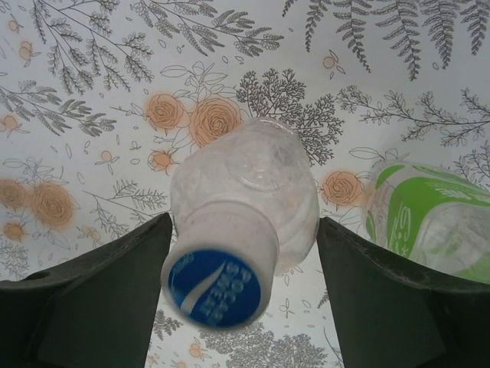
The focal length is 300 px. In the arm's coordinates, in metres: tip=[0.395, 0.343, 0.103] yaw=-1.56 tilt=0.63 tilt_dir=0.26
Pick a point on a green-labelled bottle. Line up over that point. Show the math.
Green-labelled bottle: pixel (425, 215)
Going straight down, the gripper lands at: (242, 221)
Gap right in the image: about 0.081 m
Gap up in the image: about 0.010 m
Image right, in the arm's axes = (cos(yaw), sin(yaw)) = (cos(-1.56), sin(-1.56)) = (0.011, -1.000)
Image up, in the arm's axes = (-sin(yaw), cos(yaw)) = (1.000, 0.011)
Move = gap right * image right + gap up * image up = 0.081 * (0.011, -1.000) + 0.010 * (1.000, 0.011) = (0.011, -0.081) m
New position = tip + move = (0.395, 0.343) + (0.011, -0.081) = (0.406, 0.262) m
Length of the move = sqrt(0.011^2 + (-0.081)^2) = 0.082 m
Already lined up (within 0.02 m)? 0.082 >= 0.02, so no
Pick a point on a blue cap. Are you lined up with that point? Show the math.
Blue cap: pixel (214, 287)
Going straight down, the gripper lands at: (242, 221)
Gap right in the image: about 0.006 m, after correcting for the viewing angle (in raw pixels, the point is left of the landing spot)
Gap up in the image: about 0.011 m, after correcting for the viewing angle (in raw pixels, the point is below the landing spot)
Image right, in the arm's axes = (cos(yaw), sin(yaw)) = (cos(-1.56), sin(-1.56)) = (0.011, -1.000)
Image up, in the arm's axes = (-sin(yaw), cos(yaw)) = (1.000, 0.011)
Move = gap right * image right + gap up * image up = 0.006 * (0.011, -1.000) + 0.011 * (1.000, 0.011) = (0.011, -0.006) m
New position = tip + move = (0.395, 0.343) + (0.011, -0.006) = (0.406, 0.337) m
Length of the move = sqrt(0.011^2 + (-0.006)^2) = 0.013 m
Lined up (within 0.02 m)? 0.013 < 0.02, so yes
